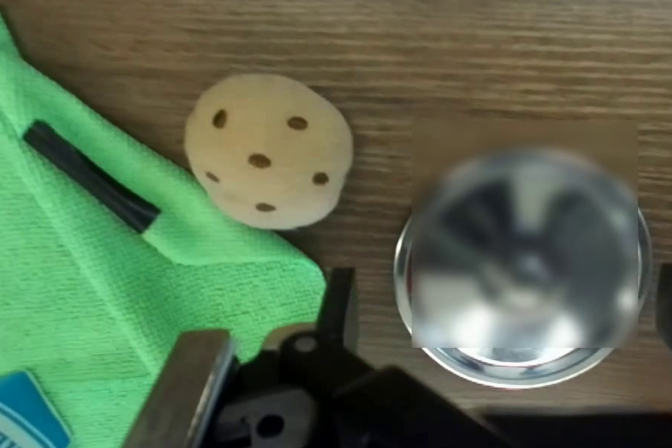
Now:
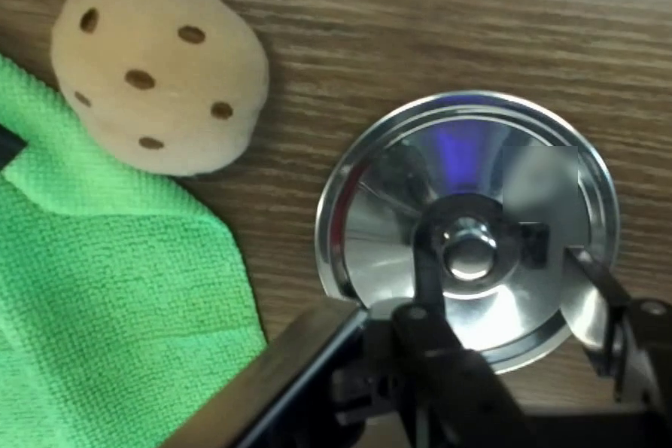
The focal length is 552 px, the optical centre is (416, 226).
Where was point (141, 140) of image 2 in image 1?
[257, 205]
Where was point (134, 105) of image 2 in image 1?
[254, 180]
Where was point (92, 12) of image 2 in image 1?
[222, 112]
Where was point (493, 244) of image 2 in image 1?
[545, 273]
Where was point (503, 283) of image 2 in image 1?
[556, 305]
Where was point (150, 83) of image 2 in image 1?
[267, 163]
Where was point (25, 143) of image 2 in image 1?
[159, 210]
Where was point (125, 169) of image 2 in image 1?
[237, 226]
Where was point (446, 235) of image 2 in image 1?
[505, 268]
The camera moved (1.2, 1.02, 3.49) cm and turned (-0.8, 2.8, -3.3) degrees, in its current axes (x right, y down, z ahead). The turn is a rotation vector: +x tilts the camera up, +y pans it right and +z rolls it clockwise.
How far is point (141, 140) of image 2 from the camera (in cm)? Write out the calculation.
In image 1: (257, 205)
Lens distortion: small
Without the rotation = (257, 205) rotated by (0.8, -2.8, 3.3) degrees = (229, 187)
Disparity in x = 229 - 141 = 88 px
Pixels from centre = 229 - 416 = -187 px
Depth = (focal length * move right - pixels from centre * move ahead) / disparity = (552 * 1.2 - (-187) * 3.49) / 88 = (662.4 - (-652.63)) / 88 = 1315.03 / 88 = 14.9 cm
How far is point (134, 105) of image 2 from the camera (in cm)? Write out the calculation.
In image 1: (254, 180)
Lens distortion: small
Without the rotation = (254, 180) rotated by (0.8, -2.8, 3.3) degrees = (227, 161)
Disparity in x = 227 - 134 = 93 px
Pixels from centre = 227 - 416 = -189 px
Depth = (focal length * move right - pixels from centre * move ahead) / disparity = (552 * 1.2 - (-189) * 3.49) / 93 = (662.4 - (-659.61)) / 93 = 1322.01 / 93 = 14.2 cm
